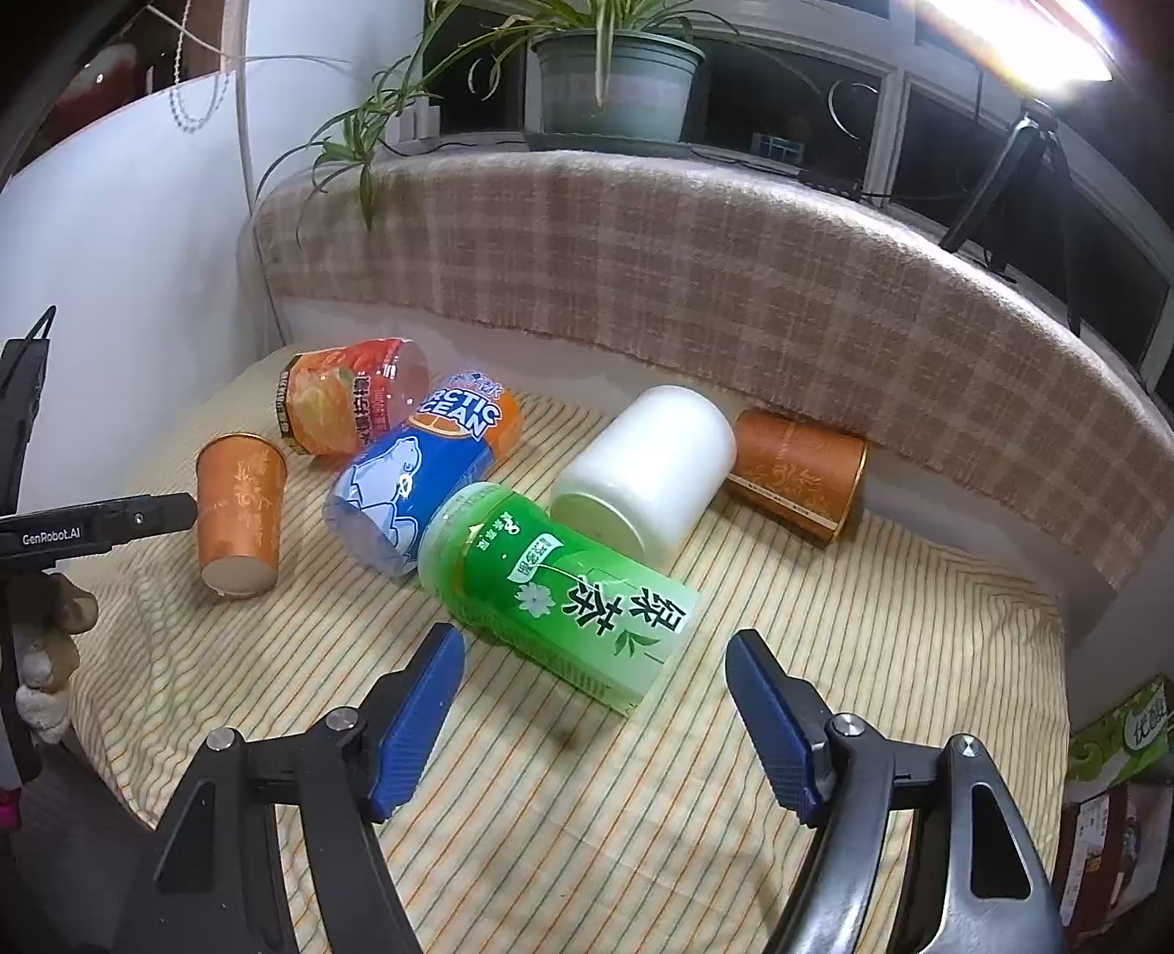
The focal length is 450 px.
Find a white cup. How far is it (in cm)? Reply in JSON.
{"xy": [637, 488], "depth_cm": 20.3}
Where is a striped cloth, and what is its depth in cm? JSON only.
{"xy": [560, 823], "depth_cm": 15.8}
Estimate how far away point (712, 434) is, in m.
0.23
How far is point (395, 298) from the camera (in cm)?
34.1
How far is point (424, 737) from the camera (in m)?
0.08
